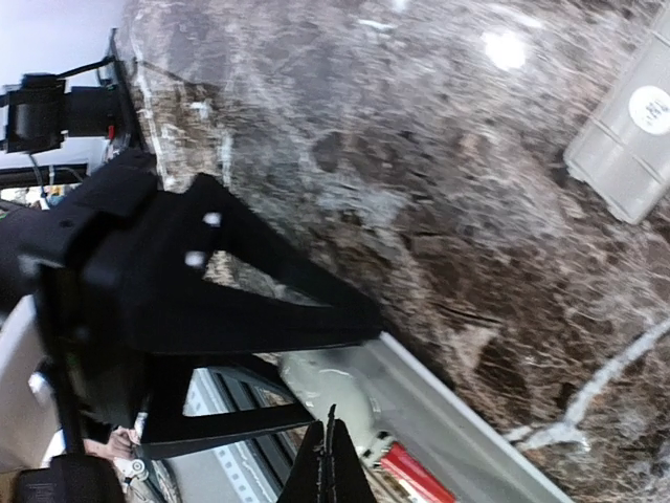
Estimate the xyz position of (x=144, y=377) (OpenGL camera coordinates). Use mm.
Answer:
(-64, -44, -110)

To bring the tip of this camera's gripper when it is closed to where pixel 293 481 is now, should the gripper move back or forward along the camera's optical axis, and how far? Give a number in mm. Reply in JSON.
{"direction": "back", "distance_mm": 30}

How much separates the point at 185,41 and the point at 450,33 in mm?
210

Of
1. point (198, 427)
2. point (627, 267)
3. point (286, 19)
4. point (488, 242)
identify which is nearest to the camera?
point (627, 267)

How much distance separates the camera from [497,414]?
0.308ft

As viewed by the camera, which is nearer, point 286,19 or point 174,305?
point 174,305

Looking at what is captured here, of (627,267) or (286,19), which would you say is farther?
(286,19)

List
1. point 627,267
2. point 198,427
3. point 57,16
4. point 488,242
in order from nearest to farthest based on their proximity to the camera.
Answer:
1. point 627,267
2. point 488,242
3. point 198,427
4. point 57,16

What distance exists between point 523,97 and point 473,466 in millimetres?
102

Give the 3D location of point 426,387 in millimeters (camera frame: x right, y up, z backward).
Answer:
(31, -42, -102)

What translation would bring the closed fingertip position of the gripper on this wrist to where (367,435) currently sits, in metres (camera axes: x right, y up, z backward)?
(0.014, -0.008, -0.012)

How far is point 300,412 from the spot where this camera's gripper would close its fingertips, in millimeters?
45

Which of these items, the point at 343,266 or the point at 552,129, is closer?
the point at 552,129

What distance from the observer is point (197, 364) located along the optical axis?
0.482ft

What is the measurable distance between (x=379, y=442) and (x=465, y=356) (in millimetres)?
39

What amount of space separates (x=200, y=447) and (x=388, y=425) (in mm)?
72

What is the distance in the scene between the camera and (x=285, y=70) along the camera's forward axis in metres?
0.144

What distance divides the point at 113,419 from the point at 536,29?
171 millimetres

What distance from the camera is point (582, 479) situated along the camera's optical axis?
7.2cm

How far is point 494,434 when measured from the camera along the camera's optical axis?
8.9cm

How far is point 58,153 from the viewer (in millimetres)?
526

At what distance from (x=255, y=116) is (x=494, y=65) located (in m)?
0.115

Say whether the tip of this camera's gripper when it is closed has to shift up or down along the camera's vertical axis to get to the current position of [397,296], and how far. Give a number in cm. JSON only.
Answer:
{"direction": "up", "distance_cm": 3.7}

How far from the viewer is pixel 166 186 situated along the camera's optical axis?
0.258 m

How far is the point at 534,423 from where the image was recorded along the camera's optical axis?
0.278 feet

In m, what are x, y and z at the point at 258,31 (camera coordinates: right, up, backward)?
(-0.034, 0.111, -0.156)

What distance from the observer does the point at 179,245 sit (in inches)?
3.27
